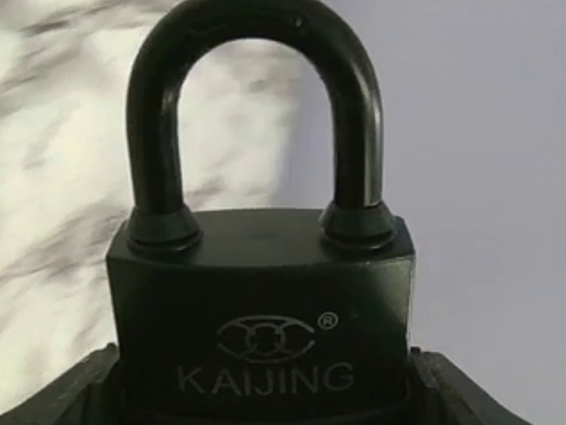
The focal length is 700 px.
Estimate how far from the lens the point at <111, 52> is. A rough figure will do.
Approximately 36 cm
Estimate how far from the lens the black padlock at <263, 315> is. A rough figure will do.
Approximately 12 cm
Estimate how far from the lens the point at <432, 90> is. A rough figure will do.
Approximately 67 cm
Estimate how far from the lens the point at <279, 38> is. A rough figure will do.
Approximately 11 cm
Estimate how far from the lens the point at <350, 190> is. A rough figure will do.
Approximately 12 cm
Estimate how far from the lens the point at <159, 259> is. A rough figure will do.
Approximately 12 cm
